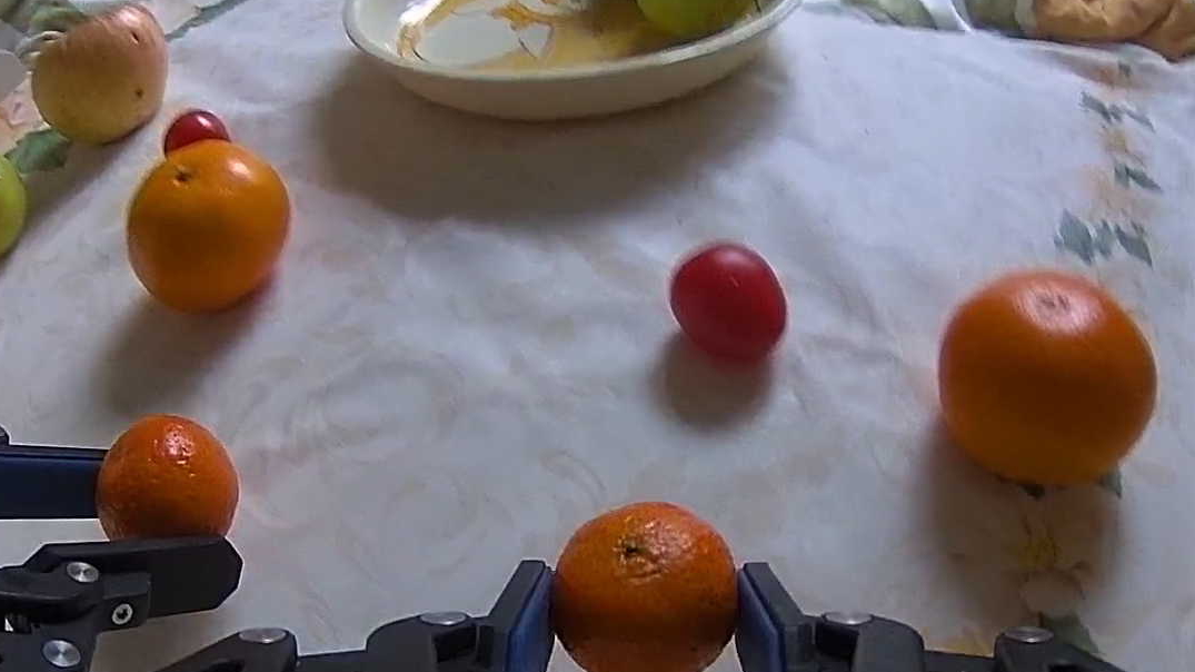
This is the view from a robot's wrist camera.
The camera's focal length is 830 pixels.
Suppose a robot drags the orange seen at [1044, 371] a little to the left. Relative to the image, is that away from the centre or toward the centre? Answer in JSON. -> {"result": "toward the centre"}
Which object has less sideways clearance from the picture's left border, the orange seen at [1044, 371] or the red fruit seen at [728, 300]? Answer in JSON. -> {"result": "the red fruit"}
